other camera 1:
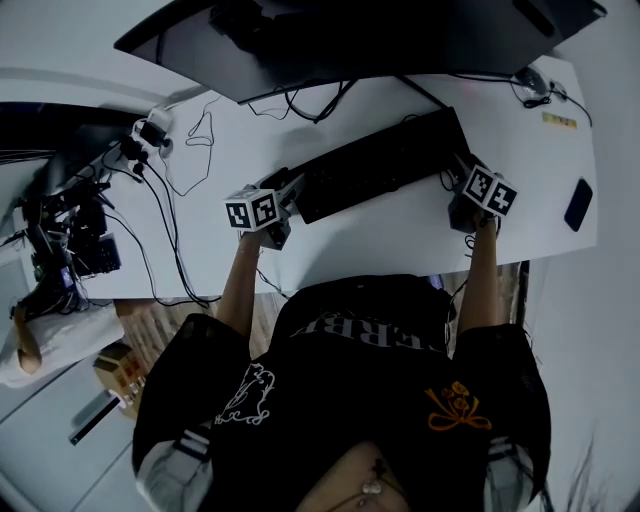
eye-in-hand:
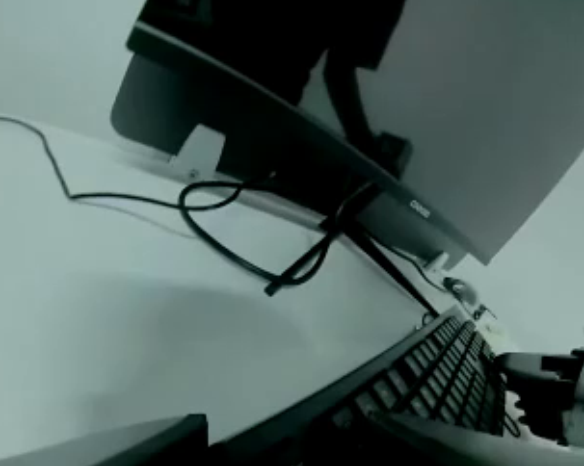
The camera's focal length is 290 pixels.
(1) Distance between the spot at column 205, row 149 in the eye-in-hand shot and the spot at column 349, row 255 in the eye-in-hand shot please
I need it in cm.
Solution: 22.6 centimetres.
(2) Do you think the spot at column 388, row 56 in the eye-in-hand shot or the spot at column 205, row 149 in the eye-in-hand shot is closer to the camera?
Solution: The spot at column 388, row 56 in the eye-in-hand shot.
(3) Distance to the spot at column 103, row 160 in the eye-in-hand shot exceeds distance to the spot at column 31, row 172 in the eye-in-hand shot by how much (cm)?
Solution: 6.4 centimetres.
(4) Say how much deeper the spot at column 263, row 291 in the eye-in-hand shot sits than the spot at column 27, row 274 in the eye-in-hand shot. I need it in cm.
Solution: 10.2 centimetres.
